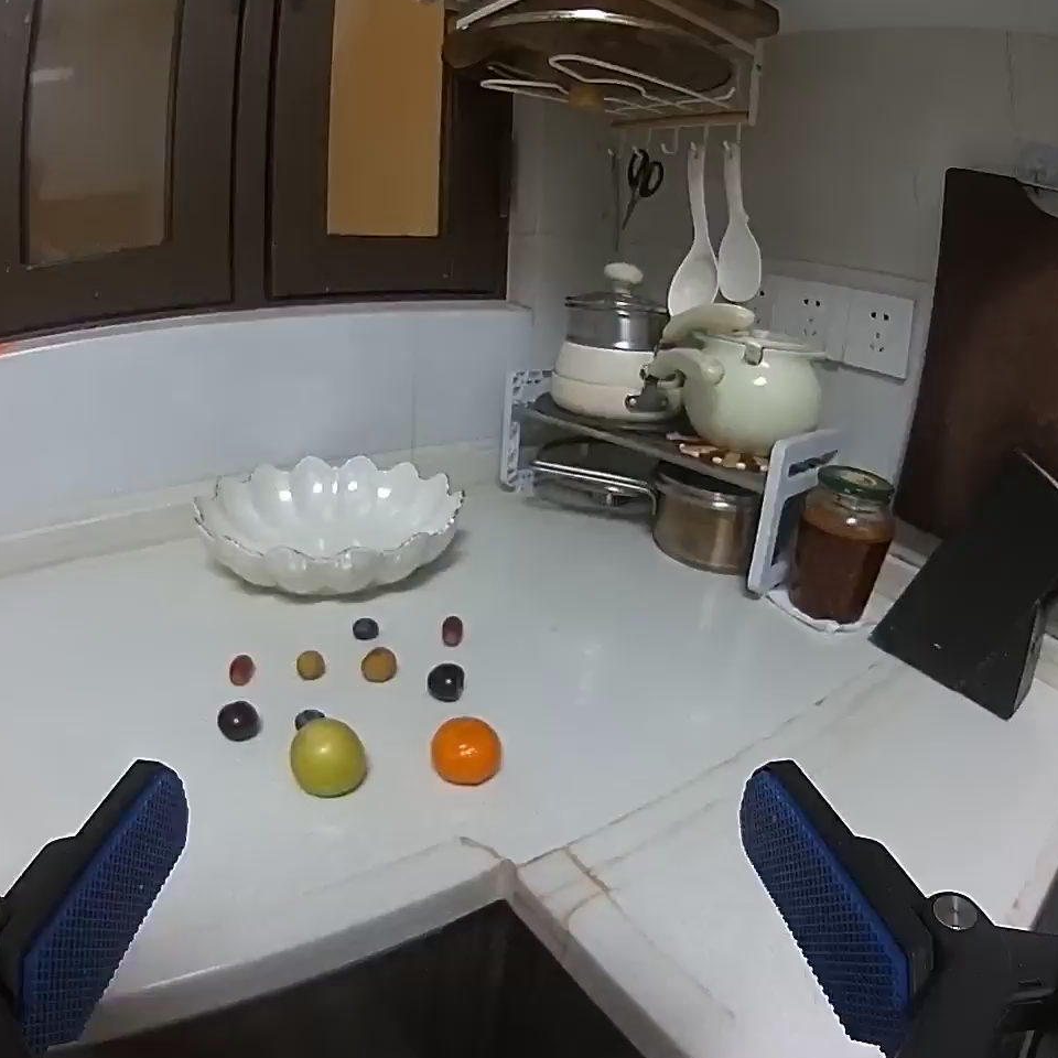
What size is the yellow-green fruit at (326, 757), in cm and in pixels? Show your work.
True span ≈ 4.9 cm
Edge pixels: (314, 719), (339, 795)
Apparent span = sqrt((339 - 314)^2 + (795 - 719)^2) = 80 px
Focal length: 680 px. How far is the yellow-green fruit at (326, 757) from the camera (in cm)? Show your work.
Depth = focal length * true span / apparent span = 680 * 4.9 / 80 = 41.7 cm
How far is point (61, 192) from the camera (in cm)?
60.4
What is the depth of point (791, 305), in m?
0.719
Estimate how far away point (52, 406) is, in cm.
63.7
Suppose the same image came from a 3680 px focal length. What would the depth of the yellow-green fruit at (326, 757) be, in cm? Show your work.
Depth = focal length * true span / apparent span = 3680 * 4.9 / 80 = 225.4 cm
